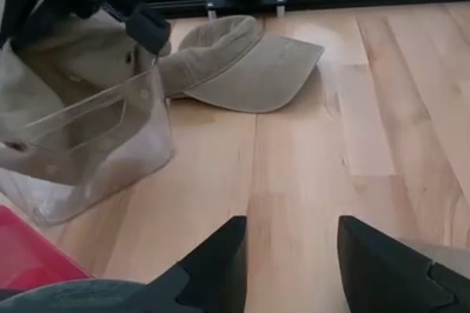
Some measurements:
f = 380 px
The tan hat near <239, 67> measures 0.151 m across.
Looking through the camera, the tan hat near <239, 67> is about 0.457 m away.
